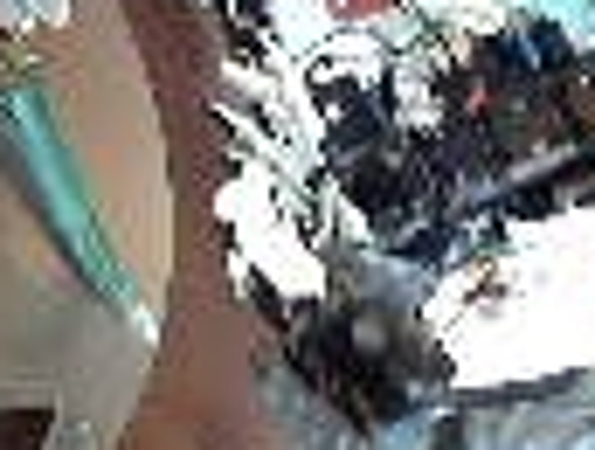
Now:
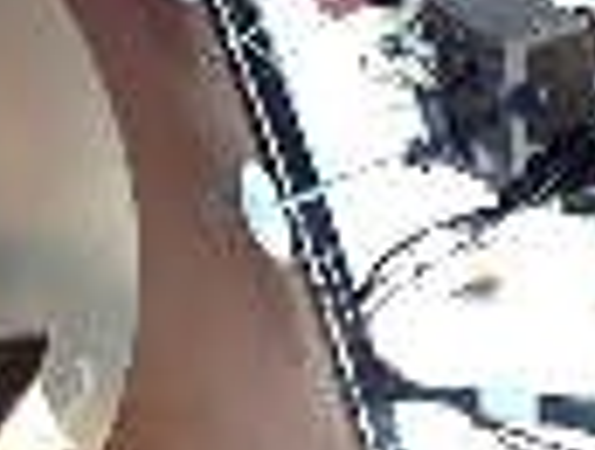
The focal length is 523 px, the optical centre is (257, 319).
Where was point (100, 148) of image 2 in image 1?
[134, 109]
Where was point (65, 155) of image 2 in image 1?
[102, 110]
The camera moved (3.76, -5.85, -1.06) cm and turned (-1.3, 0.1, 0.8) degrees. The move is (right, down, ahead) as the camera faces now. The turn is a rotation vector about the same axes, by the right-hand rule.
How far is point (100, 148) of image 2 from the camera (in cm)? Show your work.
In image 1: (134, 109)
Lens distortion: too large to triangulate
Depth by eye: about 60.4 cm
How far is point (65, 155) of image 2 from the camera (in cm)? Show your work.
In image 1: (102, 110)
Lens distortion: too large to triangulate
Depth by eye: about 54.9 cm
